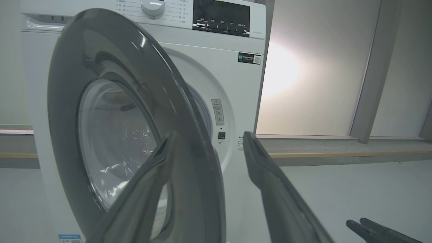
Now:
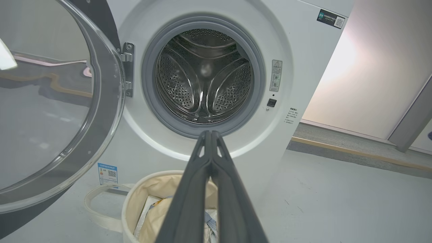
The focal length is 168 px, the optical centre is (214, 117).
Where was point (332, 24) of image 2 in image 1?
[252, 62]
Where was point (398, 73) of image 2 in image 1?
[338, 77]
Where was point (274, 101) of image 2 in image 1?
[223, 133]
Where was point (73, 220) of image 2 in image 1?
out of view
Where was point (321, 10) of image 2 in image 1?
[239, 53]
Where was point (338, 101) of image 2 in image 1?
[296, 111]
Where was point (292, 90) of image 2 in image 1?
[235, 121]
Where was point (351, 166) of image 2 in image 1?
[323, 169]
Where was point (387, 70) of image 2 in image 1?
[328, 76]
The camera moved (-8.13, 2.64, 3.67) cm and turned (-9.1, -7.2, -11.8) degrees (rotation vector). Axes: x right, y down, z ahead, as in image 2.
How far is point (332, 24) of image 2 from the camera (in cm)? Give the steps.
Same point in image 1: (252, 62)
Lens distortion: too large to triangulate
Estimated depth ≈ 37.7 cm
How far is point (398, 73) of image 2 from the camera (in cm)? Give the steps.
Same point in image 1: (338, 77)
Lens distortion: too large to triangulate
Estimated depth ≈ 123.4 cm
